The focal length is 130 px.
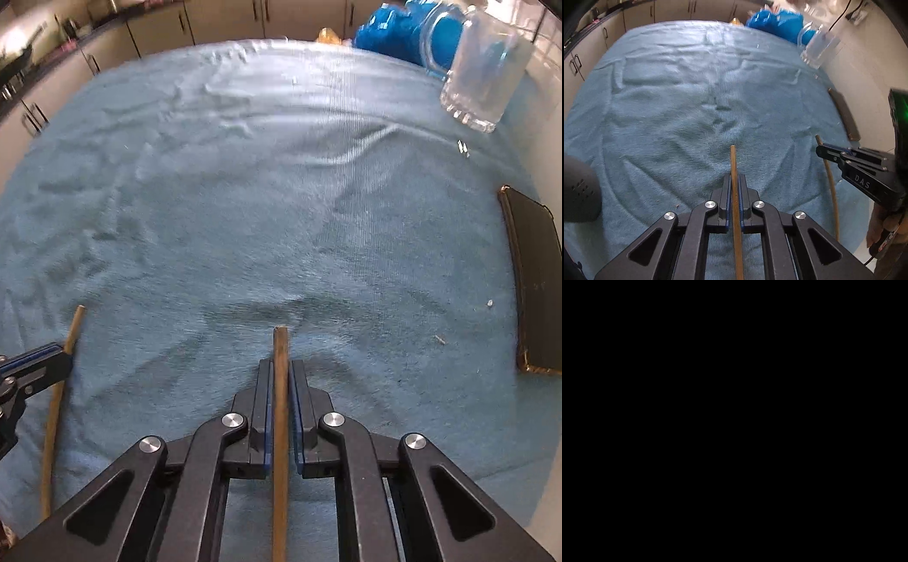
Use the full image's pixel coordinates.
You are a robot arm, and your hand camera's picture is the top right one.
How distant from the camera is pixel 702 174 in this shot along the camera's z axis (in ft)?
0.423

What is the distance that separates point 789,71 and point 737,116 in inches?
7.79

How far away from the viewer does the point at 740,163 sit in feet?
0.471

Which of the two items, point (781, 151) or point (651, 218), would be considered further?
point (781, 151)

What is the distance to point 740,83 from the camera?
19.0 cm

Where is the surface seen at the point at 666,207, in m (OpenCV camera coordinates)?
(-0.067, 0.062, 0.106)

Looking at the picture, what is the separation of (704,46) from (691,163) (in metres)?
0.234

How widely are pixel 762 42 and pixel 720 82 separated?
23.6cm

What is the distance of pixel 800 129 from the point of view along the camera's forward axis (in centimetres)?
19.0

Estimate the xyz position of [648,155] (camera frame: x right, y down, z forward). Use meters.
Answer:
(-0.091, 0.012, 0.119)

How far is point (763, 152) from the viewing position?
15.6cm

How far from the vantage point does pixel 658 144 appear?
12.6 cm

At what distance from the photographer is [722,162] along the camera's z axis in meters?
0.139

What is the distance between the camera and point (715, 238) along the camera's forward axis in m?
0.107

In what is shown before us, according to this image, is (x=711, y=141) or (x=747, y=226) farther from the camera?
(x=711, y=141)

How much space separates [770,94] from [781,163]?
0.115 metres

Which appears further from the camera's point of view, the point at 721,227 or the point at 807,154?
the point at 807,154
